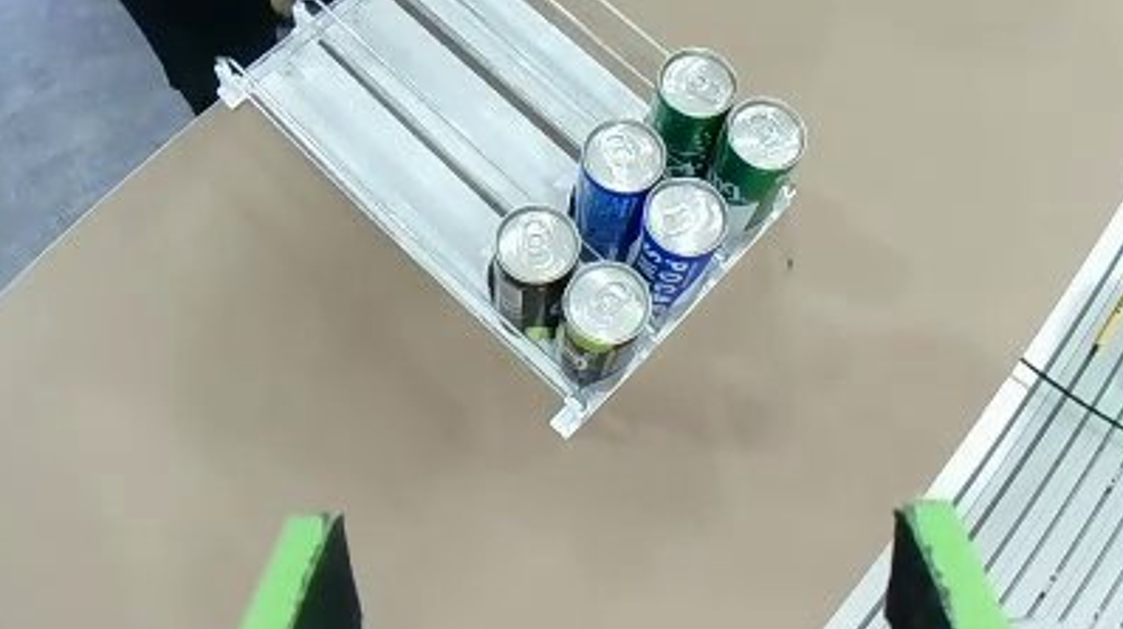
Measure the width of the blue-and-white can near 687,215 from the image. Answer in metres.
Roughly 0.045 metres.
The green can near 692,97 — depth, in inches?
It's 25.1 inches away.
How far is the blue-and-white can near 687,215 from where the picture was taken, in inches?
It's about 23.7 inches away.
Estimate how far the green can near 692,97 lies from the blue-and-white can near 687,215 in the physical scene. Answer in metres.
Roughly 0.083 metres in a straight line.
